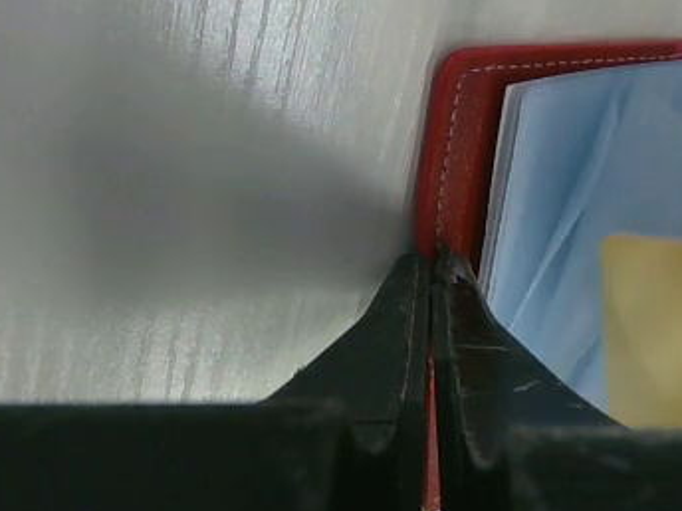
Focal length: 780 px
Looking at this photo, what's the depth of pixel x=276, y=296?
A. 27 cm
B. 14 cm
B.
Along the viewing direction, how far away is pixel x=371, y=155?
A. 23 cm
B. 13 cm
B.
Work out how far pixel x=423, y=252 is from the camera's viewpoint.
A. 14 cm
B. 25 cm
A.
